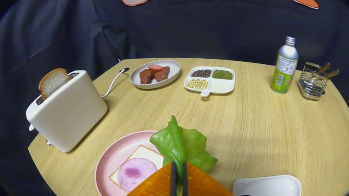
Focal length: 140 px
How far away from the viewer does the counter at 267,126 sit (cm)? approx. 27.2 centimetres
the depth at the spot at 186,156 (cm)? approx. 13.7 centimetres
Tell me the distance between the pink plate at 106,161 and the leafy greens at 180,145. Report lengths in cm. approx. 21.4 centimetres
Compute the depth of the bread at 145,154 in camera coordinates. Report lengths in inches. approx. 9.1 inches
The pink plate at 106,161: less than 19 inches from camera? yep
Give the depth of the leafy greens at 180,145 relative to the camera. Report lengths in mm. approx. 142 millimetres
